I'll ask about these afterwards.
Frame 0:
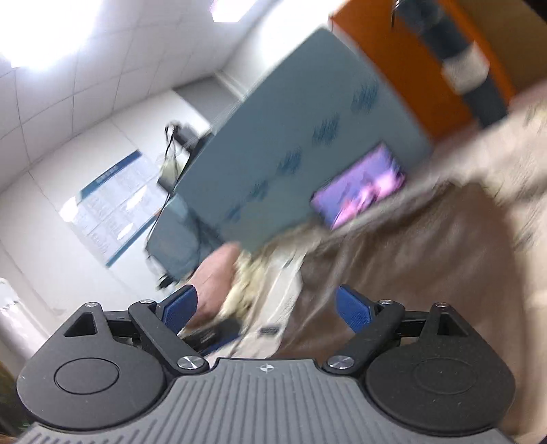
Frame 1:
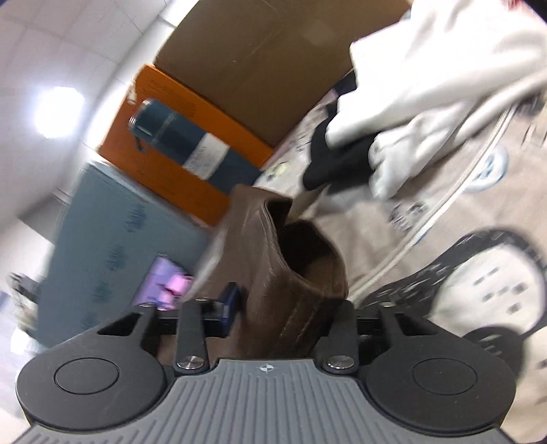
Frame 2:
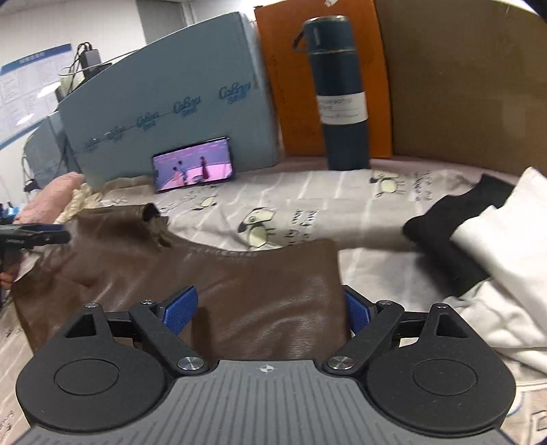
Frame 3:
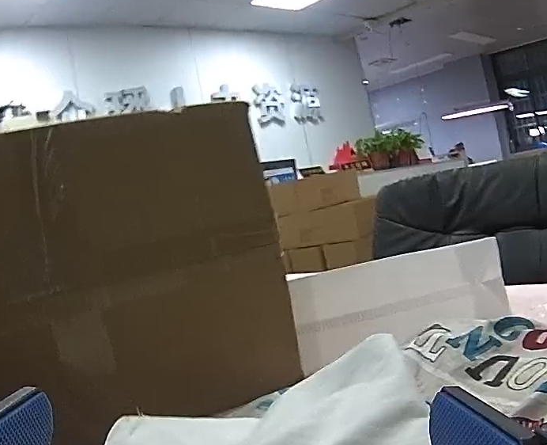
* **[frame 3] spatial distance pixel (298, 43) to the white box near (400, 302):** 5.47 m
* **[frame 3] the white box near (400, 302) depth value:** 0.60 m
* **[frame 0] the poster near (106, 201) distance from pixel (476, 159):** 3.04 m
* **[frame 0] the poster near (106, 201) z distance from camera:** 2.46 m
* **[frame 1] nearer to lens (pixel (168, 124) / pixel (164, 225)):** pixel (168, 124)
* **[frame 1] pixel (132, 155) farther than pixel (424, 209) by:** 0.27 m
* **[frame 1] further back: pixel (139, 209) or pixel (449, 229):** pixel (139, 209)
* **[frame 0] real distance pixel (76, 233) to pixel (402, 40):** 2.95 m
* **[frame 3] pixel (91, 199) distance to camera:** 0.47 m
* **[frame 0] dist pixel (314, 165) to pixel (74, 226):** 2.74 m
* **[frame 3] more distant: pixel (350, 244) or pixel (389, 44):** pixel (389, 44)
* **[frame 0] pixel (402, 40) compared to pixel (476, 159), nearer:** pixel (476, 159)
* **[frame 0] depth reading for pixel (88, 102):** 2.05 m
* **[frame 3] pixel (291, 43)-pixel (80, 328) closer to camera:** pixel (80, 328)
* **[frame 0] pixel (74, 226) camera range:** 2.17 m
